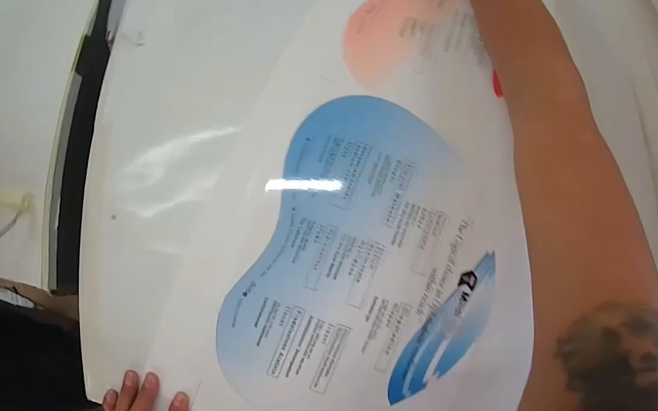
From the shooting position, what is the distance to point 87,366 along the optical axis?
31.3 centimetres

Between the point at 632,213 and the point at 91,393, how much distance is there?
1.692 feet

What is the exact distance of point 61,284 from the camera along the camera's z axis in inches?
15.94

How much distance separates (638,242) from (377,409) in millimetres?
250

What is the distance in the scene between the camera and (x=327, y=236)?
1.071 feet

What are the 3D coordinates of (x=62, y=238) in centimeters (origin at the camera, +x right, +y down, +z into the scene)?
(-36.5, 5.1, 41.3)

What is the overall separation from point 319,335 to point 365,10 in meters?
0.332

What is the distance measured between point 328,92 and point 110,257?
0.905ft

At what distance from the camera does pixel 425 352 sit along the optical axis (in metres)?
0.302

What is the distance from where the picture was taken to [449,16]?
356 millimetres

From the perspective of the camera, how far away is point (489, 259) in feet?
1.023

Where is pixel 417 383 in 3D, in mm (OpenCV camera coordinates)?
(77, 159, 297)

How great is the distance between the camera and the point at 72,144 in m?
0.430

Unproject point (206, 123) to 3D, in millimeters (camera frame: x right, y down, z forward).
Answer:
(-121, -80, 345)

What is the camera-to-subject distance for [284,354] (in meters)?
0.307

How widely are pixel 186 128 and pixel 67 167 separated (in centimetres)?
23.8

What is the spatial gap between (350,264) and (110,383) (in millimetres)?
284

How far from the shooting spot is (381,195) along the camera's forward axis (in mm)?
329
